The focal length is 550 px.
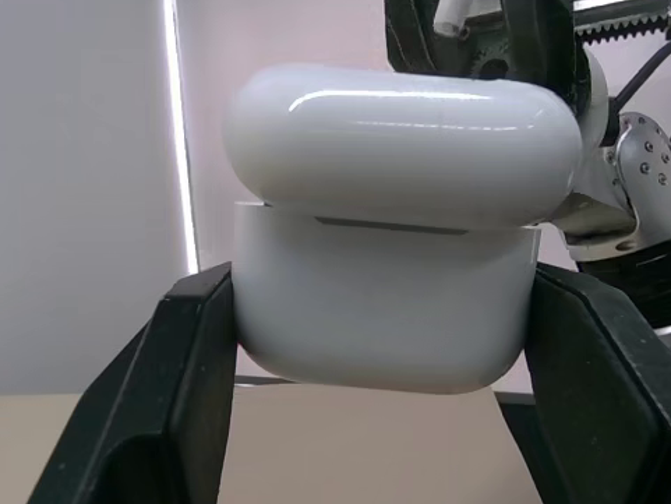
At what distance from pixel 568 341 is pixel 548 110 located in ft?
0.107

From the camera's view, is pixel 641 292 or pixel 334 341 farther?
pixel 641 292

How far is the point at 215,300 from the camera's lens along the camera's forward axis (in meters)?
0.083

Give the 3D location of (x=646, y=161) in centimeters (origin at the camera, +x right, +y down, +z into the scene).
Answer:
(15.7, -4.6, 27.9)

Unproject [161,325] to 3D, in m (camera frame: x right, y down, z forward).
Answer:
(-0.023, 0.010, 0.073)

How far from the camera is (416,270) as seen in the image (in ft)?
0.286

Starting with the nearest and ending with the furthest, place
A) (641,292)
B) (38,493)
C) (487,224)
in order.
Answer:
(38,493) → (487,224) → (641,292)

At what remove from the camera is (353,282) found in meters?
0.088

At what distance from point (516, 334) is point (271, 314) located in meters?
0.040

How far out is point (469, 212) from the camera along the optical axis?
7.7 centimetres

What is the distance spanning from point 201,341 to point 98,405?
1.5cm

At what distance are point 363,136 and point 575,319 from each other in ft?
0.129

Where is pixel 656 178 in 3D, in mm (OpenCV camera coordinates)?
(164, -38, 283)

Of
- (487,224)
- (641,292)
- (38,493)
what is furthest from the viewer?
(641,292)

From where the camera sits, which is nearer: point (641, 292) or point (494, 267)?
point (494, 267)

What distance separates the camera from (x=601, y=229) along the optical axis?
28.6cm

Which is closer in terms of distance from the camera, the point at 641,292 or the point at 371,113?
the point at 371,113

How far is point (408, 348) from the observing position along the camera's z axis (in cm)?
9.0

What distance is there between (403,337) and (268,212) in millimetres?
30

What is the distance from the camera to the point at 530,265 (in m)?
0.089

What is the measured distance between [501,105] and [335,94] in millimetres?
22

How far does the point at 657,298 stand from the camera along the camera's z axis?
296 millimetres

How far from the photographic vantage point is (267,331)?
0.299ft
